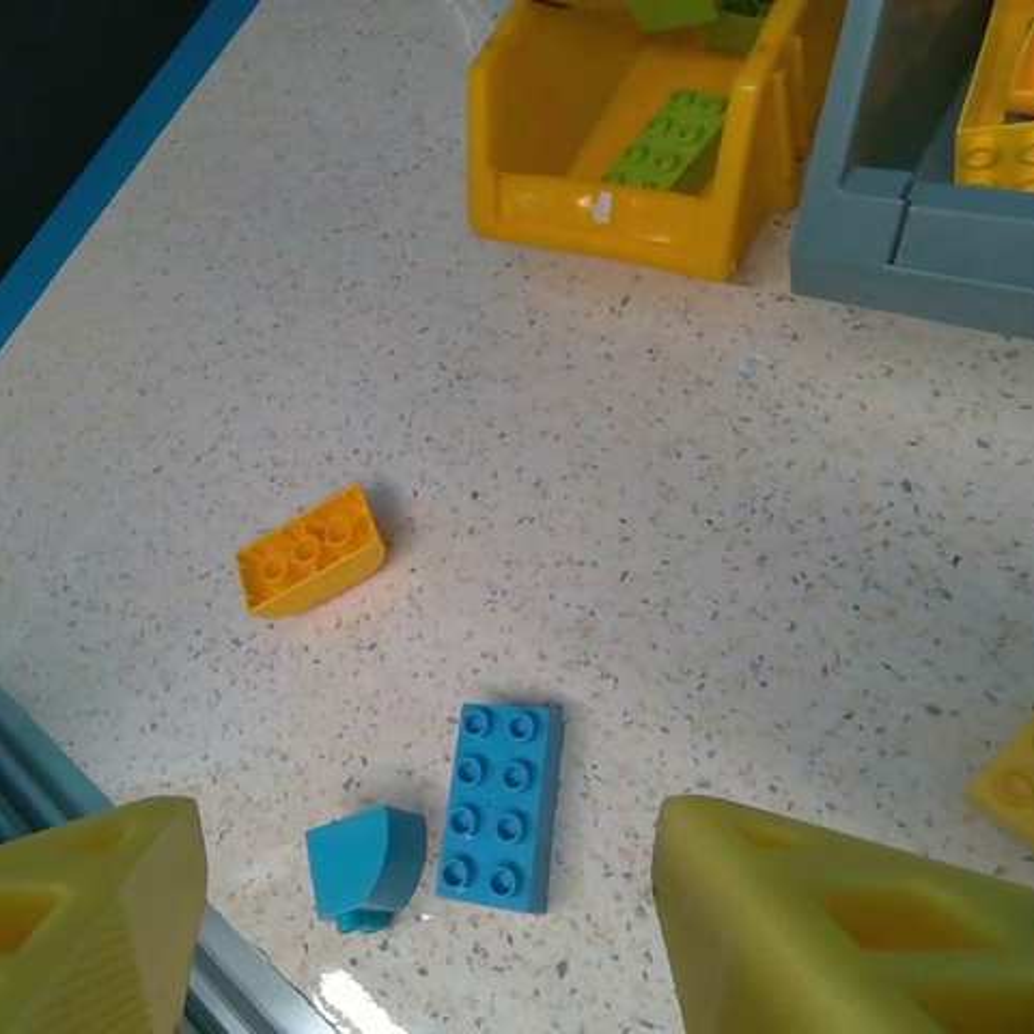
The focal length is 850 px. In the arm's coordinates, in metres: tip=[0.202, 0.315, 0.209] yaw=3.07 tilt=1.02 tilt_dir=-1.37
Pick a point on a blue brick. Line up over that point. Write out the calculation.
Blue brick: pixel (498, 806)
Spot straight below the gripper: (702, 930)
Gap right in the image ≈ -0.055 m
Gap up in the image ≈ 0.038 m
Image right, in the arm's axes = (cos(yaw), sin(yaw)) = (cos(3.07), sin(3.07)) = (-0.997, 0.072)
Image up, in the arm's axes = (-sin(yaw), cos(yaw)) = (-0.072, -0.997)
Move = gap right × image right + gap up × image up = -0.055 × (-0.997, 0.072) + 0.038 × (-0.072, -0.997) = (0.052, -0.042) m
Target = tip + move = (0.202, 0.315) + (0.052, -0.042) = (0.254, 0.273) m
Distance to move = √(0.052² + (-0.042)²) = 0.067 m
Already lined up (within 0.02 m)? 0.067 ≥ 0.02, so no
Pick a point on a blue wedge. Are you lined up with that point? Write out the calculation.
Blue wedge: pixel (365, 867)
Spot straight below the gripper: (702, 930)
Gap right in the image ≈ -0.097 m
Gap up in the image ≈ 0.021 m
Image right, in the arm's axes = (cos(yaw), sin(yaw)) = (cos(3.07), sin(3.07)) = (-0.997, 0.072)
Image up, in the arm's axes = (-sin(yaw), cos(yaw)) = (-0.072, -0.997)
Move = gap right × image right + gap up × image up = -0.097 × (-0.997, 0.072) + 0.021 × (-0.072, -0.997) = (0.095, -0.028) m
Target = tip + move = (0.202, 0.315) + (0.095, -0.028) = (0.297, 0.287) m
Distance to move = √(0.095² + (-0.028)²) = 0.099 m
Lined up (within 0.02 m)? 0.099 ≥ 0.02, so no
